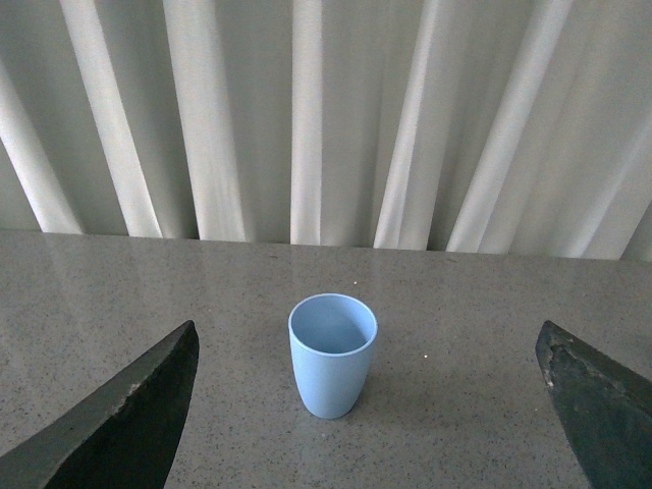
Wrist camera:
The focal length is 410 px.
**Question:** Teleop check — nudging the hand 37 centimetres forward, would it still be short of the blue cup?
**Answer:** no

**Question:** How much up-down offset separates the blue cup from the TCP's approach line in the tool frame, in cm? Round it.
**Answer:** 17 down

